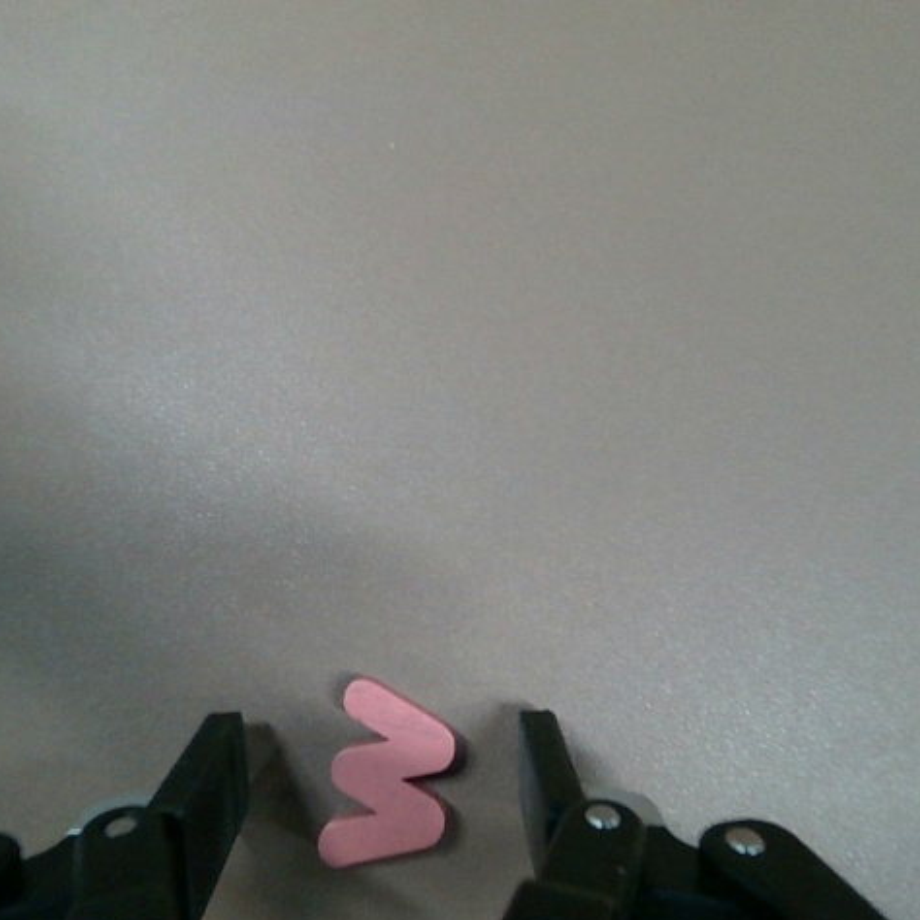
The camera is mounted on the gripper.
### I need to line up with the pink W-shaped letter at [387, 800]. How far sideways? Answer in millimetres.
Right 2 mm.

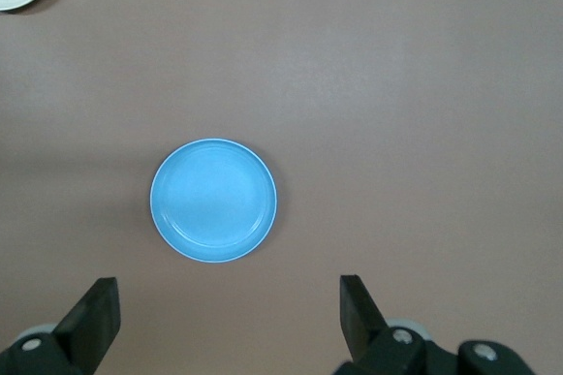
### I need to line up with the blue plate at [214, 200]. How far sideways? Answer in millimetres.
Left 50 mm.

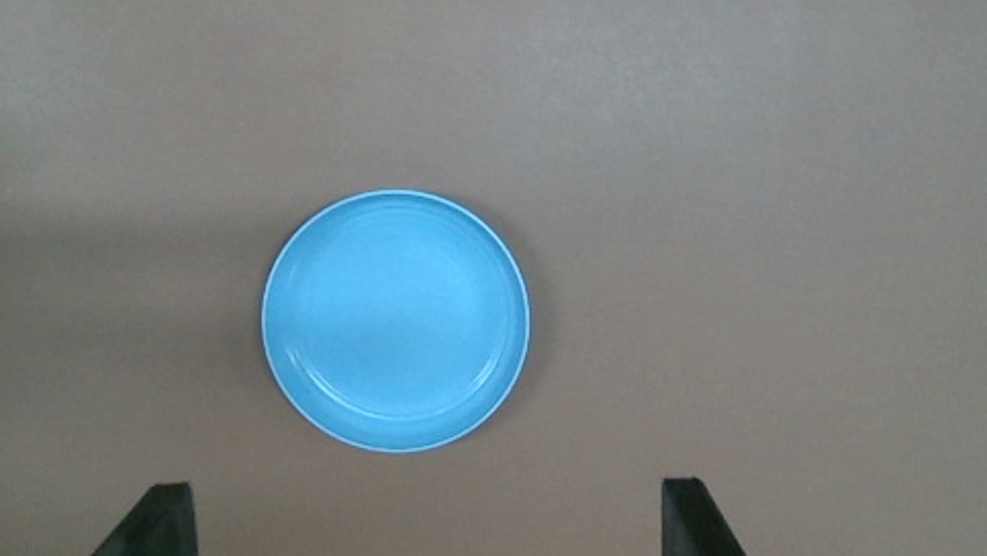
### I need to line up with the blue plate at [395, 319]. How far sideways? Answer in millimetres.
Left 51 mm.

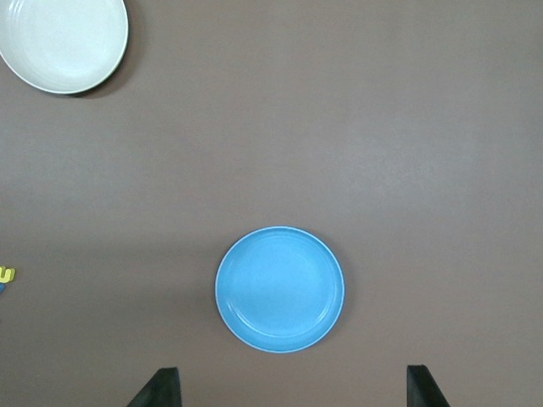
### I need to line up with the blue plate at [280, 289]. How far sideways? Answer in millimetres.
Left 47 mm.

